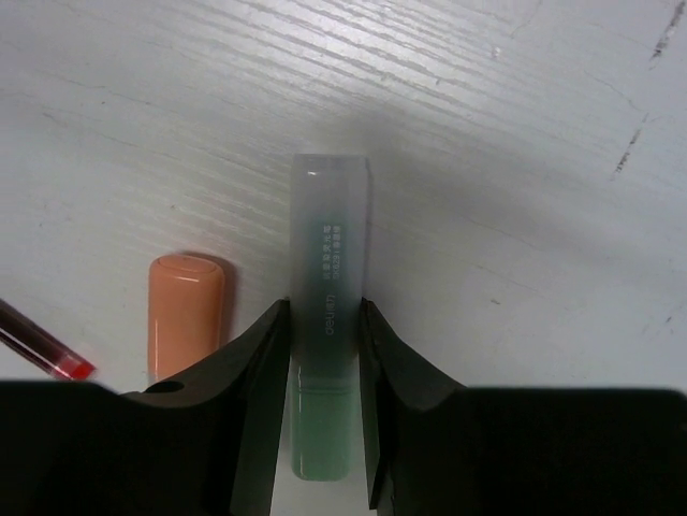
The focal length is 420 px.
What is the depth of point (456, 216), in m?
0.138
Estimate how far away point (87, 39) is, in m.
0.124
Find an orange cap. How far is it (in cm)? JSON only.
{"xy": [185, 284], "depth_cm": 13.1}
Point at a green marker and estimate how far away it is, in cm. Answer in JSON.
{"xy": [327, 183], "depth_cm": 12.7}
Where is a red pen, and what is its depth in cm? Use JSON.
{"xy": [23, 335], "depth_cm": 15.3}
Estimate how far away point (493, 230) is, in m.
0.139
